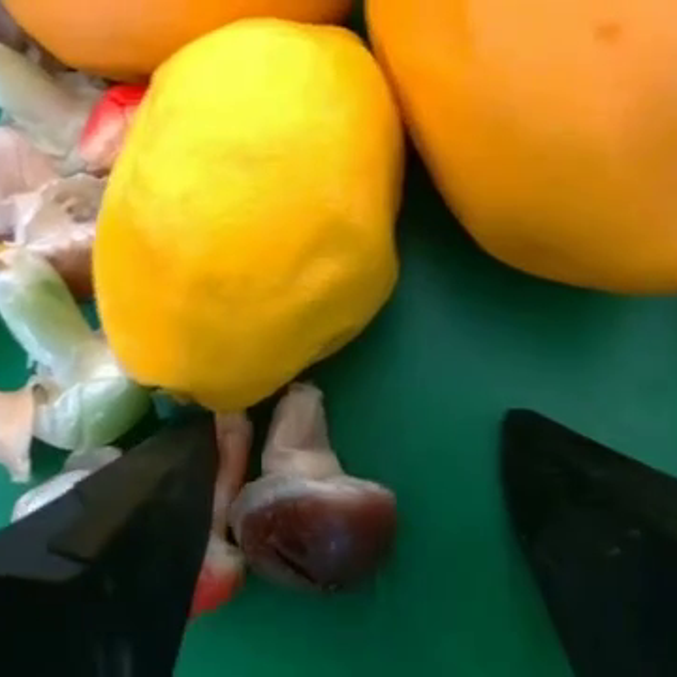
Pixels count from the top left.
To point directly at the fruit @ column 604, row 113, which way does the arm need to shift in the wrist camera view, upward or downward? In the picture, up.
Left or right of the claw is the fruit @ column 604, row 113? The fruit @ column 604, row 113? right.
